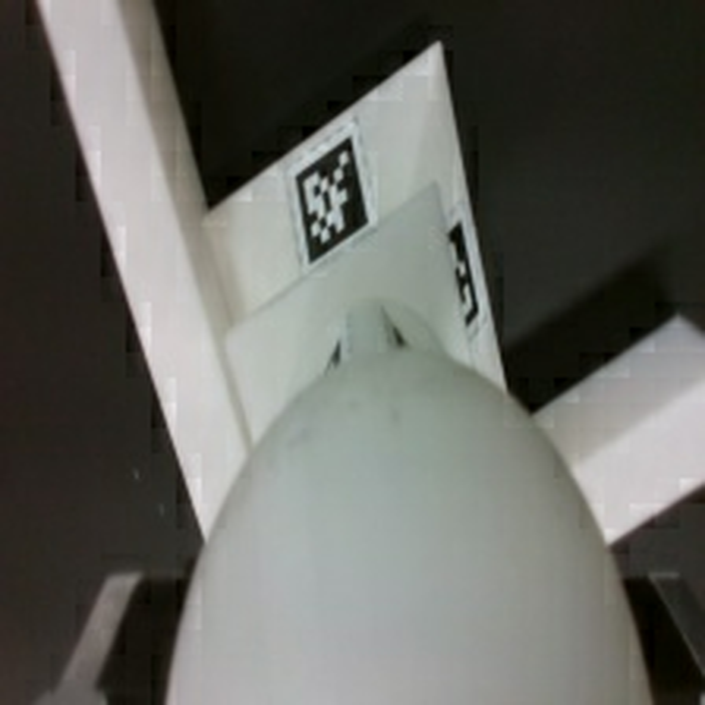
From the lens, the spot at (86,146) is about 15 cm away.
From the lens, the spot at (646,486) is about 17 cm away.
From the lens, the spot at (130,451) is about 20 cm away.
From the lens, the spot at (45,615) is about 21 cm away.
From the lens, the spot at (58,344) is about 19 cm away.
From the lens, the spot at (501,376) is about 18 cm away.
